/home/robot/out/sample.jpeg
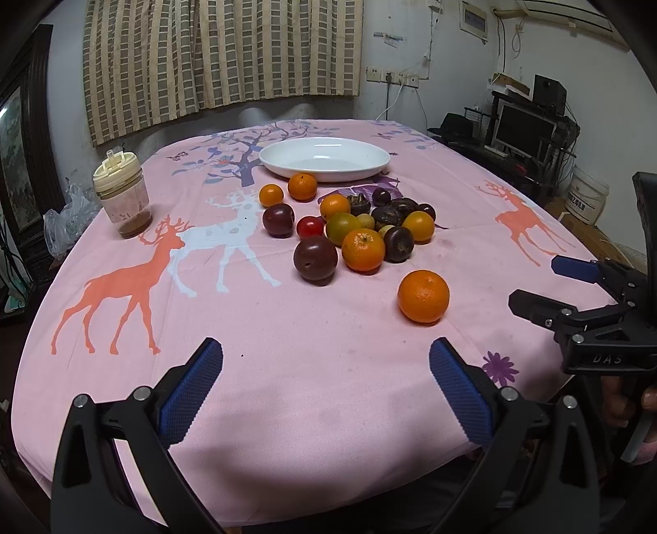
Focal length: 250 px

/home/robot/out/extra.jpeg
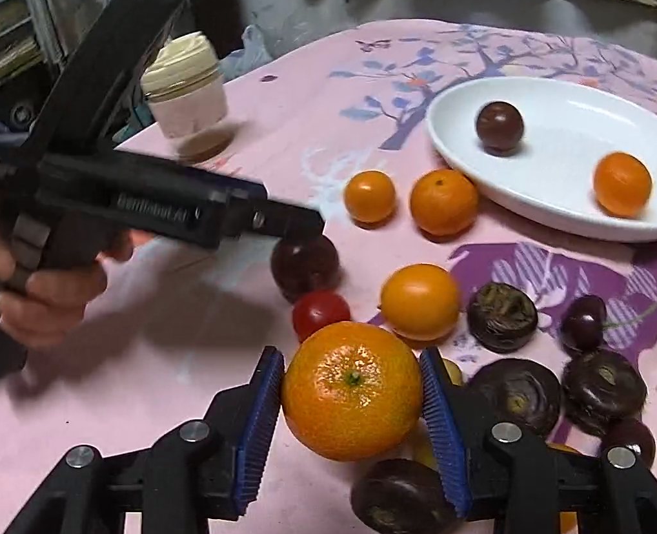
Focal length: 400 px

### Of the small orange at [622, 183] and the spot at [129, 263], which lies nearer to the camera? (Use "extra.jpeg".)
the small orange at [622, 183]

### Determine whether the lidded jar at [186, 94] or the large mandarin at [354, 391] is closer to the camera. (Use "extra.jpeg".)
the large mandarin

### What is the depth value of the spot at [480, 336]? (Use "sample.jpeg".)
7.1 inches

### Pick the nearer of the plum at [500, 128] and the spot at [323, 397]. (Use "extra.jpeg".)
the spot at [323, 397]

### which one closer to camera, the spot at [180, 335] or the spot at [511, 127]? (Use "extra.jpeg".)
the spot at [180, 335]

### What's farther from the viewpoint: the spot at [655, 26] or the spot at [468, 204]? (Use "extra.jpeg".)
the spot at [655, 26]

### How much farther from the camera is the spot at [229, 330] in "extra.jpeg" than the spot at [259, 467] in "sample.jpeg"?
4.1 inches

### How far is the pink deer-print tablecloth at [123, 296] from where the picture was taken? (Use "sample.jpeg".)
8.6 inches

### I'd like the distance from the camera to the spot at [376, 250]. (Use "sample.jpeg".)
9.3 inches

